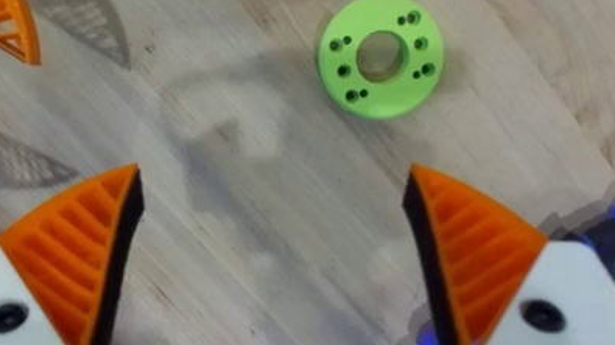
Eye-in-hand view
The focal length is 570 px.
Q: Could you tell me the width of the lime-green disc? (Unit: centimetres) A rough figure will do. Digits only.
A: 9
Q: depth from camera for the lime-green disc
(Unit: centimetres) A rough figure will do. Digits only.
A: 43
Q: What's the distance to the table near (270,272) from the camera position? (Unit: centimetres) A rough figure will do. Digits only.
A: 47
